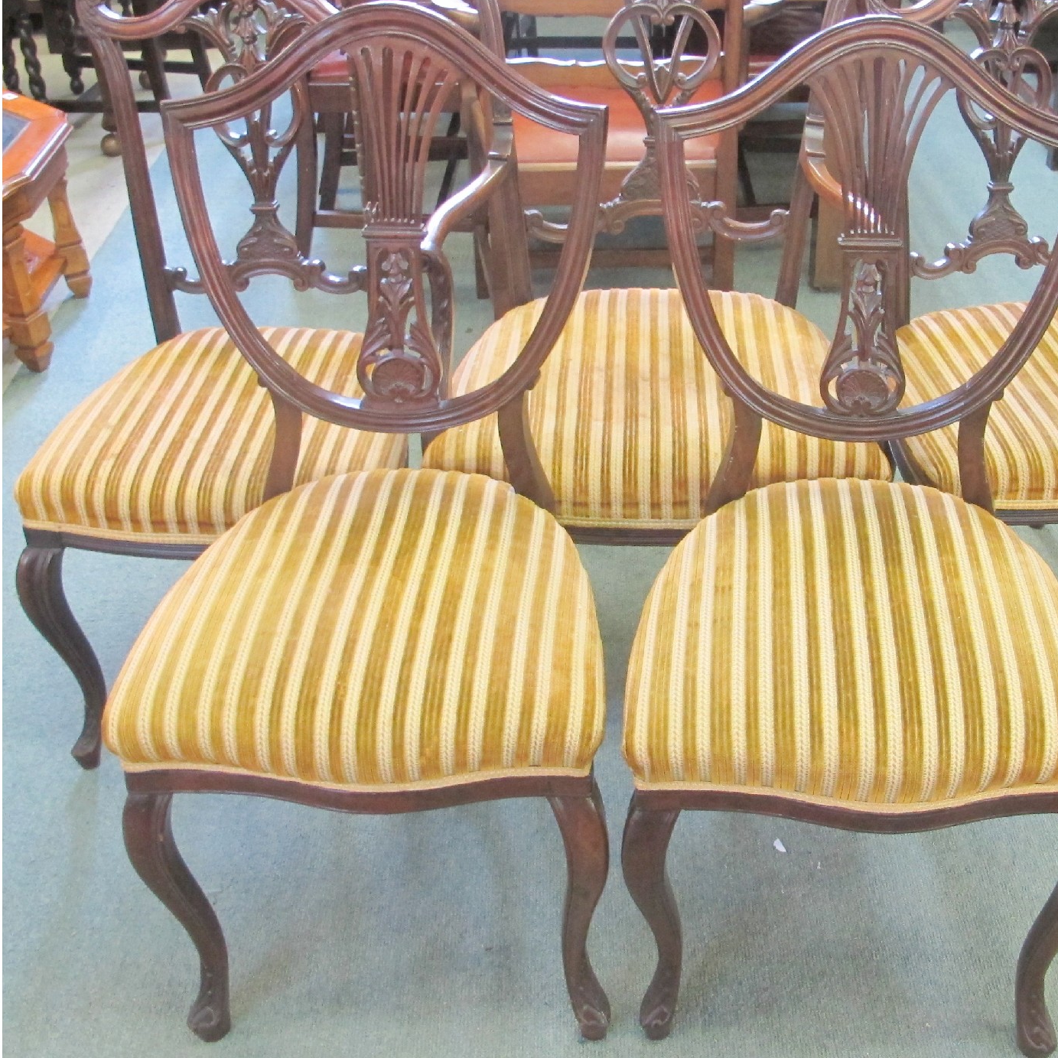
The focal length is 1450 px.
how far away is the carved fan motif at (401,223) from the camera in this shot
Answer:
I'd estimate 151.5 cm.
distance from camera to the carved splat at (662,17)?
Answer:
About 184.8 cm.
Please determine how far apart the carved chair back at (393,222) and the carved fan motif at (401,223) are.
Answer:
Best guess: 0.8 cm.
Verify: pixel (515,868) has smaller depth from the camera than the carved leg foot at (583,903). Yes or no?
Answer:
No
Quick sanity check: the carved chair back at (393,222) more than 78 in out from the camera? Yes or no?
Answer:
No
